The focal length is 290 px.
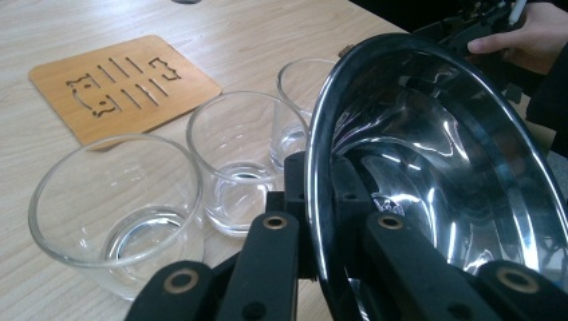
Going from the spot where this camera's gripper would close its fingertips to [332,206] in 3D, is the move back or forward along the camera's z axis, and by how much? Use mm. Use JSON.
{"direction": "back", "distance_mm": 33}

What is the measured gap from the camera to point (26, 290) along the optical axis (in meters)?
0.177

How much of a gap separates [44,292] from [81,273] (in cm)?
2.0

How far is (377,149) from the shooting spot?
0.567 ft

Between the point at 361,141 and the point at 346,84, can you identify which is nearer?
the point at 346,84

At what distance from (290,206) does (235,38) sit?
359 mm

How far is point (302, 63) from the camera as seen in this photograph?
228mm

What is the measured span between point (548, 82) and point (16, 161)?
49.8 centimetres

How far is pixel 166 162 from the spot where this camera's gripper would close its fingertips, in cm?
9.7

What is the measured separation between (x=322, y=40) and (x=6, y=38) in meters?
0.375

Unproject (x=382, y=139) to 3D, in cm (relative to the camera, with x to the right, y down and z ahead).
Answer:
(5.8, -1.2, 17.3)

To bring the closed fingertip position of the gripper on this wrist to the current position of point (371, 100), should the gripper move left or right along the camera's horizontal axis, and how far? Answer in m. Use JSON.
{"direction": "right", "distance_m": 0.038}

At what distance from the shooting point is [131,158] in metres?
0.162

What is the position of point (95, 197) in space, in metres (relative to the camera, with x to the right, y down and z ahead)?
(-0.103, 0.020, 0.157)

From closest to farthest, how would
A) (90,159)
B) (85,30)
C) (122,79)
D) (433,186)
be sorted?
(90,159), (433,186), (122,79), (85,30)

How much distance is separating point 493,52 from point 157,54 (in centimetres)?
39.7

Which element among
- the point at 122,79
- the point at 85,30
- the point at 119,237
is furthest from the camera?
the point at 85,30

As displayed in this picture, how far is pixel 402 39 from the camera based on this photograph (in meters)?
0.130

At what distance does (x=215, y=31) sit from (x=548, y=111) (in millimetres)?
402

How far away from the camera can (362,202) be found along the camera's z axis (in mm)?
79

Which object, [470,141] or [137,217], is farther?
[137,217]

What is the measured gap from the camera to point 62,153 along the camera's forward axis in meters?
0.239

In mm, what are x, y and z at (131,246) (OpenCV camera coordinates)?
(-103, 59, 195)

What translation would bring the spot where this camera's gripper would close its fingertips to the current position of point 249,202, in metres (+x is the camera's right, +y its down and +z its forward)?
(-0.038, 0.027, 0.124)

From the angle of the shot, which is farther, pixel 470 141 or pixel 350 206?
pixel 470 141

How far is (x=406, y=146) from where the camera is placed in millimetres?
175

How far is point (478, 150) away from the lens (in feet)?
0.552
